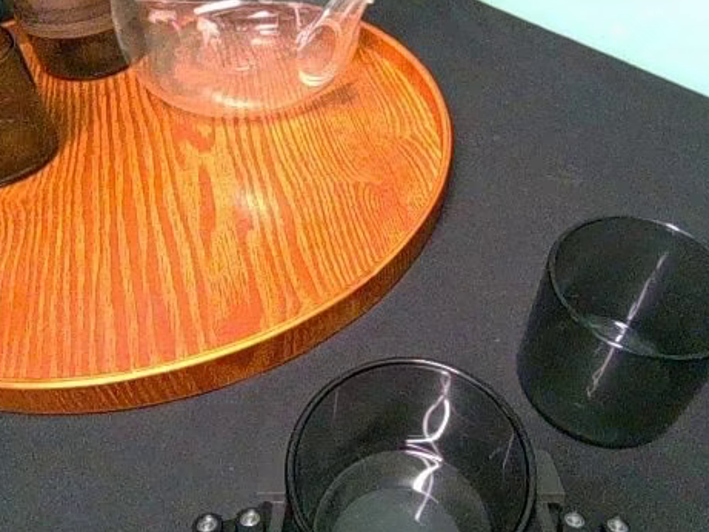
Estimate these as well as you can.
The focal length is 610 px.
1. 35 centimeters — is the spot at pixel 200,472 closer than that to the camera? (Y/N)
Y
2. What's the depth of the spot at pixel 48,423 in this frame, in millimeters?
The spot at pixel 48,423 has a depth from the camera of 232 millimeters.
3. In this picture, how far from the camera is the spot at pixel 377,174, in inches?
The z-distance from the camera to the spot at pixel 377,174 is 12.7 inches.
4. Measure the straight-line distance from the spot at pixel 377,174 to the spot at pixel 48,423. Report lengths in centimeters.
In the real scene, the spot at pixel 377,174 and the spot at pixel 48,423 are separated by 19.1 centimeters, point to point.
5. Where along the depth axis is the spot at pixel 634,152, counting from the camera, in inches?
The camera is separated from the spot at pixel 634,152 by 13.3 inches.
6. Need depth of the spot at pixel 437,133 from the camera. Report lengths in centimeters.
In this image, the depth of the spot at pixel 437,133 is roughly 34.5 centimeters.
